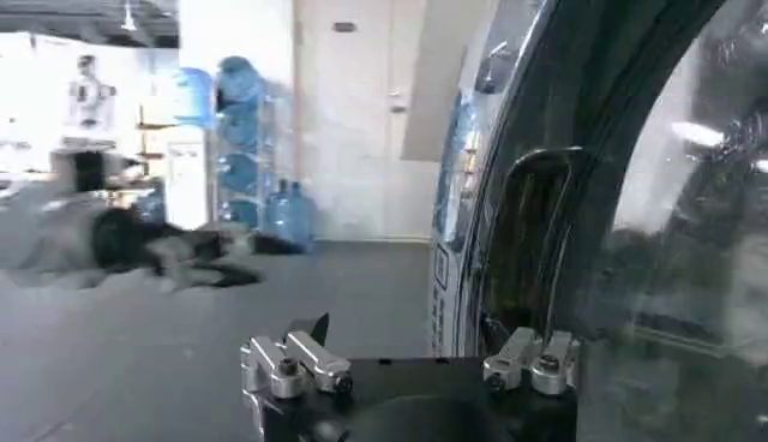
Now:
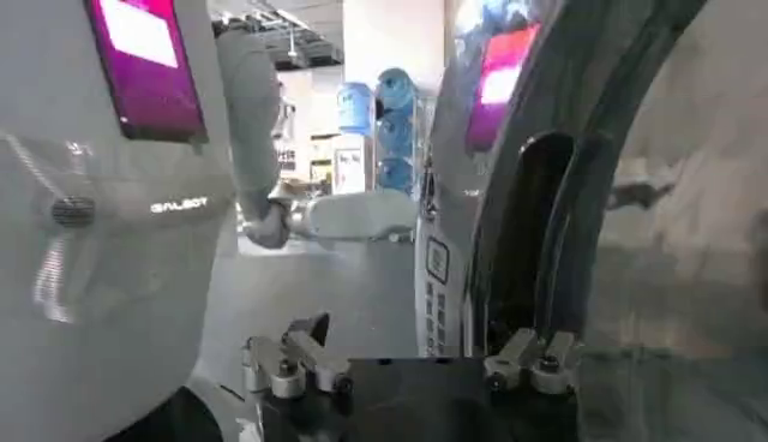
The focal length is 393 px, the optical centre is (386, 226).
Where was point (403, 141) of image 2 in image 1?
[248, 137]
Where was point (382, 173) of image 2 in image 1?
[223, 171]
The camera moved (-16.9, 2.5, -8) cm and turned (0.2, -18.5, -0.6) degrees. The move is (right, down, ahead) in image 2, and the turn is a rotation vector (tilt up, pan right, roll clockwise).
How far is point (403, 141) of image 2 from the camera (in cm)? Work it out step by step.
Same point in image 1: (248, 137)
Lens distortion: small
Corrected for the turn = (248, 137) rotated by (-0.2, 18.5, 0.6) degrees = (381, 143)
Shift in x = 381 - 403 = -22 px
Pixels from centre = 381 - 386 = -5 px
Depth = (focal length * move right - pixels from centre * move ahead) / shift = (393 * (-16.9) - (-5) * (-8)) / (-22) = (-6641.7 - 40) / (-22) = -6681.7 / (-22) = 303.7 cm
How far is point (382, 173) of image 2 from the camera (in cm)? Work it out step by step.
Same point in image 1: (223, 171)
Lens distortion: small
Corrected for the turn = (223, 171) rotated by (-0.2, 18.5, 0.6) degrees = (359, 175)
Shift in x = 359 - 382 = -23 px
Pixels from centre = 359 - 386 = -27 px
Depth = (focal length * move right - pixels from centre * move ahead) / shift = (393 * (-16.9) - (-27) * (-8)) / (-23) = (-6641.7 - 216) / (-23) = -6857.7 / (-23) = 298.2 cm
